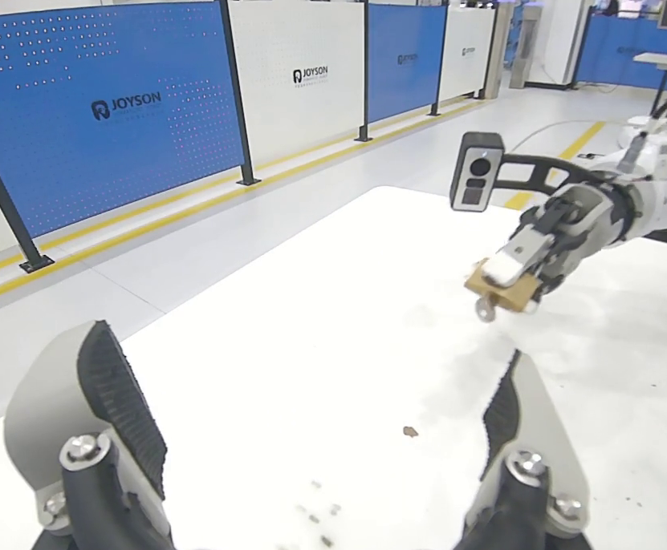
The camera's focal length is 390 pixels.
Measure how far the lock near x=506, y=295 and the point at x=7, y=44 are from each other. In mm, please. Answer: 2241 millimetres
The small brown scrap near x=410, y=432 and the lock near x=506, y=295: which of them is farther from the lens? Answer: The small brown scrap
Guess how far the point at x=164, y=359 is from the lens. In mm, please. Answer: 421 millimetres
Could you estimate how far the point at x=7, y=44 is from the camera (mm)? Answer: 1619 millimetres
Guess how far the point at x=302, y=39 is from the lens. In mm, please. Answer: 2971 millimetres
